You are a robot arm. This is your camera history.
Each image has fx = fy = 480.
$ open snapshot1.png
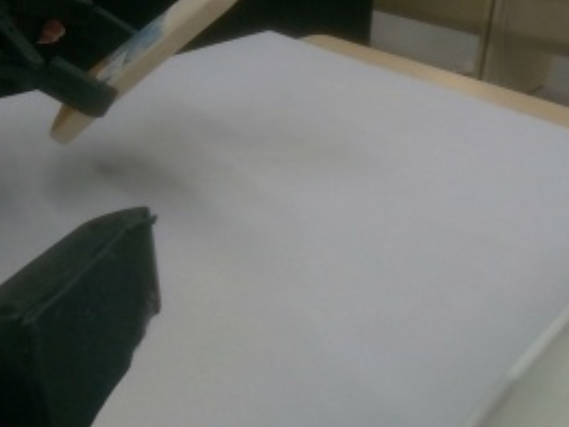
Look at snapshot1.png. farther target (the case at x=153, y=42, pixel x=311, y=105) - Pixel x=311, y=105
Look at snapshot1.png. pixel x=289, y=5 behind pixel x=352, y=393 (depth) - 117.0 cm
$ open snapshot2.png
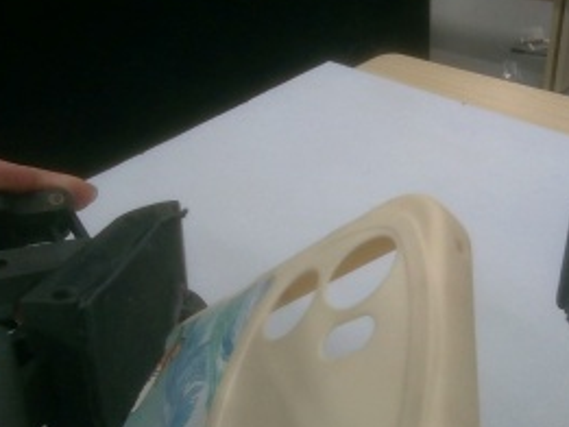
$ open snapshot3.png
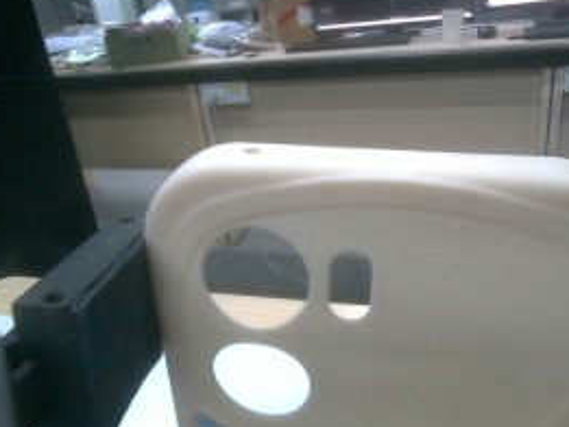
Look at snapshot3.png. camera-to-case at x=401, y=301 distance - 7.5 cm
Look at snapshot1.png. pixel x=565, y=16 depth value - 143.2 cm
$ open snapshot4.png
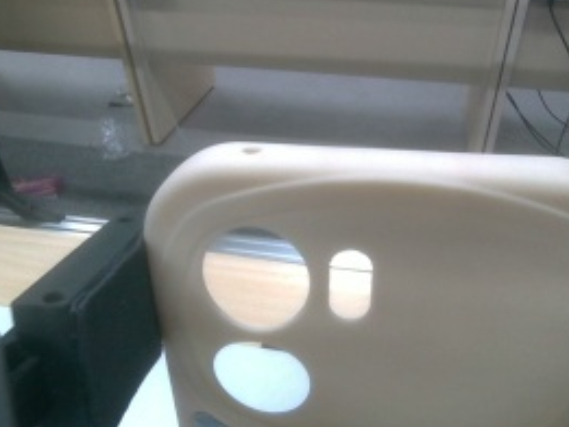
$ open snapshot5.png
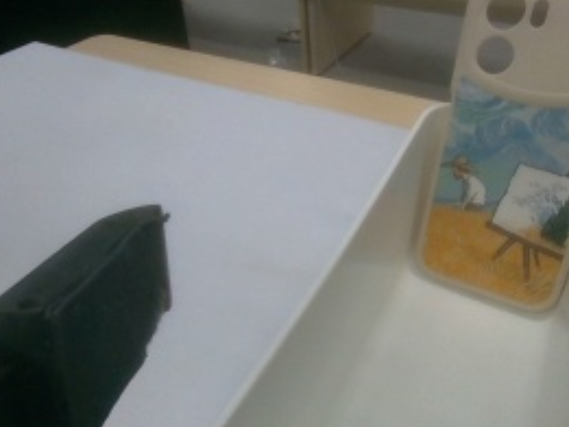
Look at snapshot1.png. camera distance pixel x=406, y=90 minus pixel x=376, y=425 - 29.4 cm
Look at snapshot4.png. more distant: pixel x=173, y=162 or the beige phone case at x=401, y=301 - Pixel x=173, y=162
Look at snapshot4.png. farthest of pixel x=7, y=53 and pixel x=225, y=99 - Pixel x=7, y=53
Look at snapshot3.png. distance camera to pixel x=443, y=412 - 8.1 cm
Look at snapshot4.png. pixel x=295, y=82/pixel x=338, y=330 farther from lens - Pixel x=295, y=82
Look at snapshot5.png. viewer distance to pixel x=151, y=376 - 25.5 cm
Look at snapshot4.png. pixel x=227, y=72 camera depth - 233.1 cm
